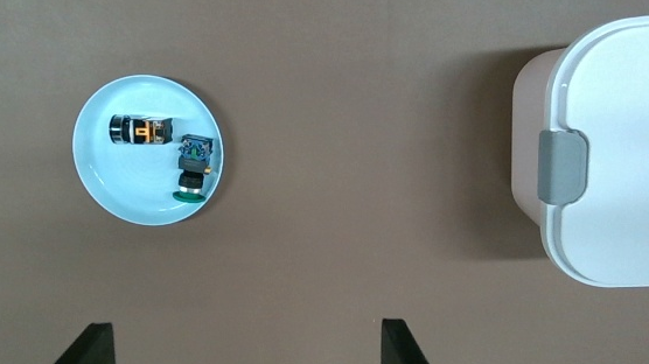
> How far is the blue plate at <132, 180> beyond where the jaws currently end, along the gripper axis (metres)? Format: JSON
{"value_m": 0.405}
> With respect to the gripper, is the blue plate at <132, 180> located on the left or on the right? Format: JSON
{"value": "left"}
